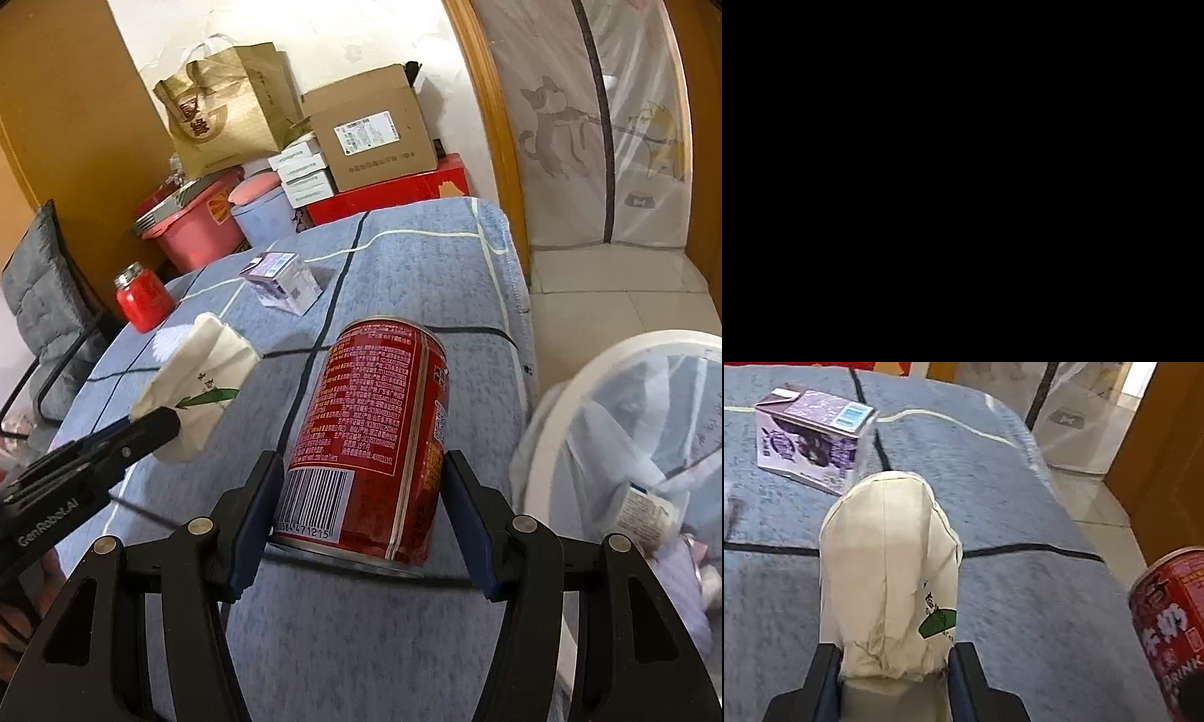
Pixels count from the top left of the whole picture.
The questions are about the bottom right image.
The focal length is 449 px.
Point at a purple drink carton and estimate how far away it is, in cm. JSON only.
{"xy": [817, 438], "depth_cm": 25.8}
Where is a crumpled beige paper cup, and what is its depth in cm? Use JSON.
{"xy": [891, 583], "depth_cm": 12.5}
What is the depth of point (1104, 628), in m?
0.24
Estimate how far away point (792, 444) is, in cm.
27.0
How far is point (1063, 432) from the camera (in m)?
1.45
